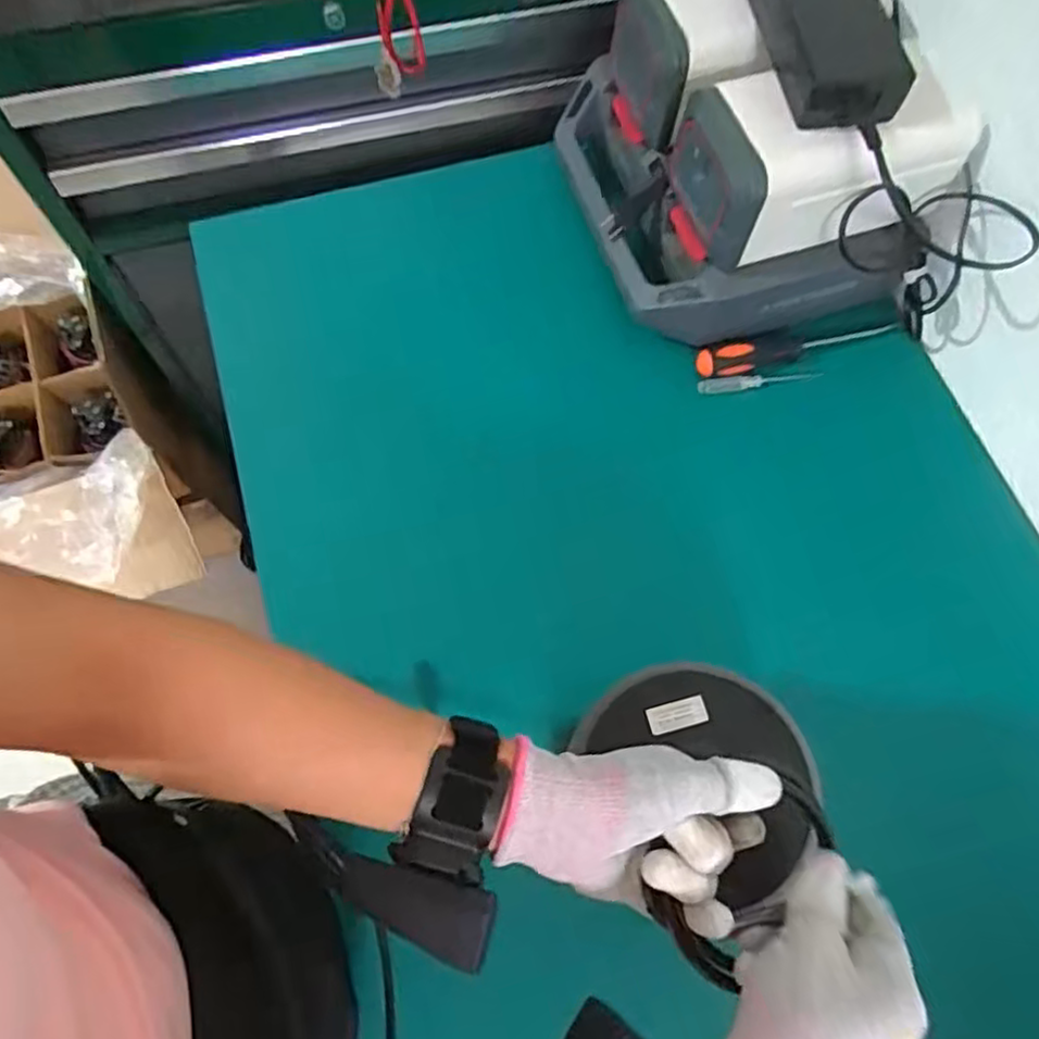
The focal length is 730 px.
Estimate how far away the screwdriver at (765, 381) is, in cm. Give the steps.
Opposite edges: (696, 387), (819, 375)
True span parallel to the image plane ~ 10.5 cm
Span in pixels = sqrt((819 - 696)**2 + (387 - 375)**2) = 124 px
Distance = focal length * true span / span in pixels = 730 * 10.5 / 124 = 61.8 cm
